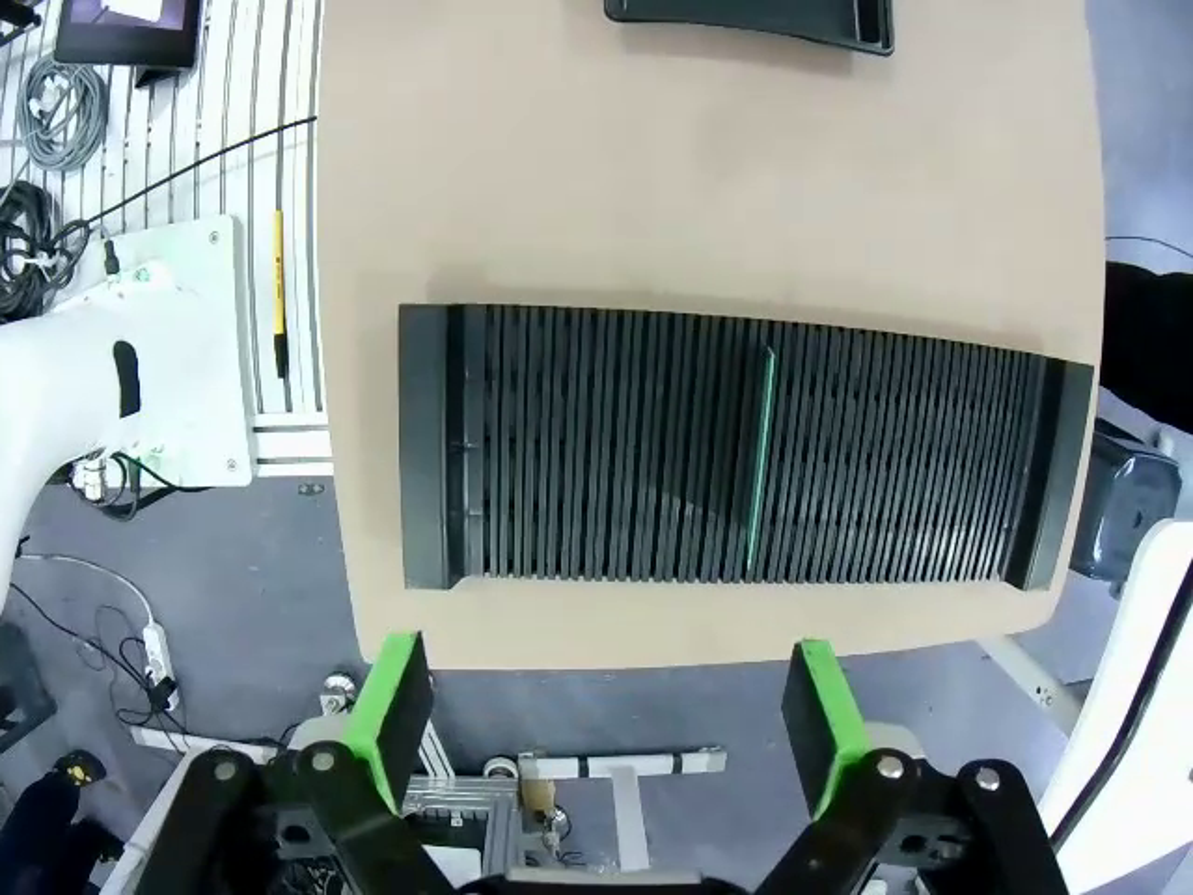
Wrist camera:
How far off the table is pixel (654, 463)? 22 millimetres.
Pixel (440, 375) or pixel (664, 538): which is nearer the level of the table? Pixel (664, 538).
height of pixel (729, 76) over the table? 0 millimetres.
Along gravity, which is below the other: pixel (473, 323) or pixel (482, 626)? Pixel (482, 626).
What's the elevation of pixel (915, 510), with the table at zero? 25 millimetres.
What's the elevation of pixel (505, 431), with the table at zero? 23 millimetres.
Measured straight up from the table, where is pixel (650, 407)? 21 millimetres.
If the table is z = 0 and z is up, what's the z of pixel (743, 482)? 22 millimetres.
